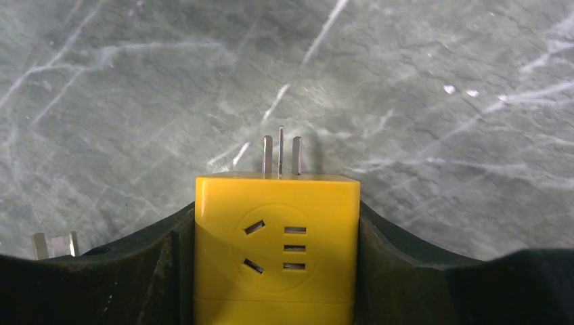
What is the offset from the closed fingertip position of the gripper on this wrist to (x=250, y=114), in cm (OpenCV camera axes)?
(-1.9, -4.5, 2.1)

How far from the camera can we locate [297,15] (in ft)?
0.517

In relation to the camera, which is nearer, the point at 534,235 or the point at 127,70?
the point at 534,235

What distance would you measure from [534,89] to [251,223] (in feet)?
0.464

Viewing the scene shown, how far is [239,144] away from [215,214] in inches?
3.01

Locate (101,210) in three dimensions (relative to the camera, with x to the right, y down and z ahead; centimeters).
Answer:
(-13.4, 3.4, 20.4)

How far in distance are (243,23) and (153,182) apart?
114 millimetres

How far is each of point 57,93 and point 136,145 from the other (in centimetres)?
7.3

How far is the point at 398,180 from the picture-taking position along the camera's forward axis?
15.4 centimetres

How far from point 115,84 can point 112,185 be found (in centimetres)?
6.8

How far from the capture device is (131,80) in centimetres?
18.7

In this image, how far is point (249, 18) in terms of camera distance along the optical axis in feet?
0.539

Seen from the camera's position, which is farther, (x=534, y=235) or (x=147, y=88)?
(x=147, y=88)

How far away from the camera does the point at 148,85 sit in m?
0.185

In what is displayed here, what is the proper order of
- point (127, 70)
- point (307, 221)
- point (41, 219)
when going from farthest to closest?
point (41, 219) > point (127, 70) > point (307, 221)

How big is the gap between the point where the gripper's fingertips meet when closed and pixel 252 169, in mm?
32

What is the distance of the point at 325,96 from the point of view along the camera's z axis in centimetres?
15.8

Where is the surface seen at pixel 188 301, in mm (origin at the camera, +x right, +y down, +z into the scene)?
(-30, 41, 84)

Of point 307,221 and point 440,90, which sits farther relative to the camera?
point 440,90

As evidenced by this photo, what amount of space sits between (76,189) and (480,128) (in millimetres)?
258

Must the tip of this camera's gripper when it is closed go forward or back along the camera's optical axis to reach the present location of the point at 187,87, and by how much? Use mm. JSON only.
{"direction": "forward", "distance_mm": 29}

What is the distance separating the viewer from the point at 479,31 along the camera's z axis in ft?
0.452

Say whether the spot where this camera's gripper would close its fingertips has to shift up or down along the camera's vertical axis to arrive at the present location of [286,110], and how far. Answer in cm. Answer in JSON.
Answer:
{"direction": "up", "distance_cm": 4.7}

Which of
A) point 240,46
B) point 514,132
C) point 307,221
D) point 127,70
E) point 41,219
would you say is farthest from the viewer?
point 41,219

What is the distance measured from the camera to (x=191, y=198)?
18.5 centimetres

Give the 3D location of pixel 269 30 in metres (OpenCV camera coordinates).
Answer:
(-0.013, -0.072, 0.162)

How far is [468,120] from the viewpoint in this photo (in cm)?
14.3
